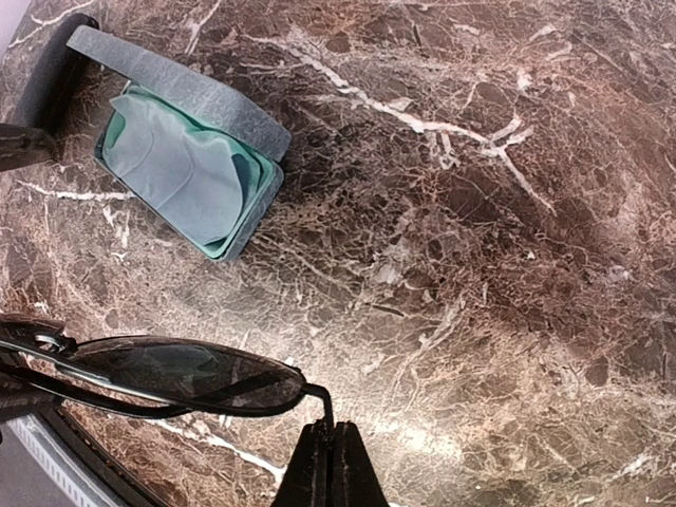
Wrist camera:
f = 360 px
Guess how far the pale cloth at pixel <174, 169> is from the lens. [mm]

223mm

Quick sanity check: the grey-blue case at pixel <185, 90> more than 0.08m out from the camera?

yes

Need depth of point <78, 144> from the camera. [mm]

270mm

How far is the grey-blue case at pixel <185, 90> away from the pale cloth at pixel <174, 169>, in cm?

10.0cm

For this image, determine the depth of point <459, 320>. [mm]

179mm

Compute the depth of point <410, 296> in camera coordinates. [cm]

18.7cm

